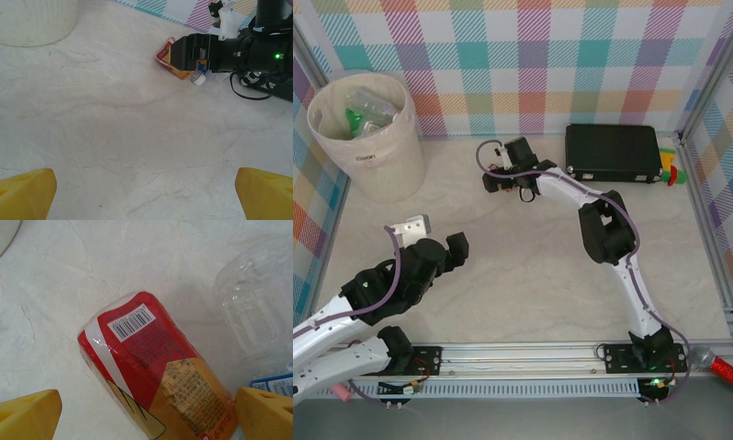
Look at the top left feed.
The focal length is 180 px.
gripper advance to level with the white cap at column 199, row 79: 36 centimeters
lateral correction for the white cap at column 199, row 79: right
